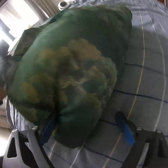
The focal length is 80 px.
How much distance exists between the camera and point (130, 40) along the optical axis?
0.141 m

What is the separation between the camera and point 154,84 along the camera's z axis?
0.088 meters

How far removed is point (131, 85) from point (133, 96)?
1.7cm

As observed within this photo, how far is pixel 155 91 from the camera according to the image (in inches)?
3.24

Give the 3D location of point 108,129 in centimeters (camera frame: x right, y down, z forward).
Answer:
(3.2, 5.9, 8.9)

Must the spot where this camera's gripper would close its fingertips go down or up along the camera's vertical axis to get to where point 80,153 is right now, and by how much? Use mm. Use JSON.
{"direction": "down", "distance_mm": 57}

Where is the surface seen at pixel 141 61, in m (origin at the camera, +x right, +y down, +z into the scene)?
(0.106, -0.044, 0.115)

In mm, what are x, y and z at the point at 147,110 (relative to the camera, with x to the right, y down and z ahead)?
(84, 34, 76)

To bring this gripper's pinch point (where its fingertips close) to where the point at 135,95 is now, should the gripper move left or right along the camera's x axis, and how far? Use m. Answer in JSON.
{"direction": "right", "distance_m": 0.065}

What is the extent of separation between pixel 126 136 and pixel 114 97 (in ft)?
0.182

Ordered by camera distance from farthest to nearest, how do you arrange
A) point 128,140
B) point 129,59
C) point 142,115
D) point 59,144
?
1. point 129,59
2. point 59,144
3. point 142,115
4. point 128,140

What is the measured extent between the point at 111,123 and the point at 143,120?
0.151 ft

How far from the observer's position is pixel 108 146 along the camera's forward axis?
0.078 m

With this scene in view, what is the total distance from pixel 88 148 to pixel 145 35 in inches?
11.03

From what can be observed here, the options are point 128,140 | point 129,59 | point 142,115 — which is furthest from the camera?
point 129,59

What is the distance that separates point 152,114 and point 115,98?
0.060 metres

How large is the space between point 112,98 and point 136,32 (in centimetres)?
19.8

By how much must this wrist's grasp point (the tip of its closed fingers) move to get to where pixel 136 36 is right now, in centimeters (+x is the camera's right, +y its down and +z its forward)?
(12.4, -16.9, 1.5)

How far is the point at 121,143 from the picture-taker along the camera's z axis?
7.3cm

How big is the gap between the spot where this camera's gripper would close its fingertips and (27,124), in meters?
0.158

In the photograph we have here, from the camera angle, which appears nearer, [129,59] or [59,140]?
[59,140]

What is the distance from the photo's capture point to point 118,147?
0.239 ft

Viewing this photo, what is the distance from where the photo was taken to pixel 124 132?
6.8cm

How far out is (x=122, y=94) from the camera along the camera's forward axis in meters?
0.102

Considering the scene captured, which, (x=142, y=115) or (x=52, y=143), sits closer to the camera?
(x=142, y=115)

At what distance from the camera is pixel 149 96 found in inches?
3.31

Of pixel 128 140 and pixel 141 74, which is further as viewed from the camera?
pixel 141 74
